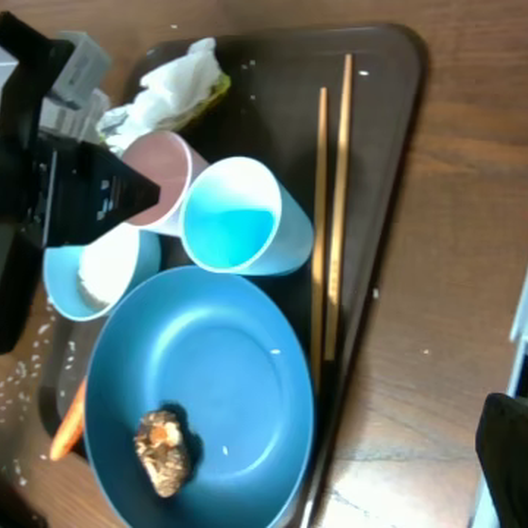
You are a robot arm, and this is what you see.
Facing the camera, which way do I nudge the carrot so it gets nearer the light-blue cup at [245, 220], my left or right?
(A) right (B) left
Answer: B
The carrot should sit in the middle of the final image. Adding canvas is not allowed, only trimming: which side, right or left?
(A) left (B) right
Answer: B
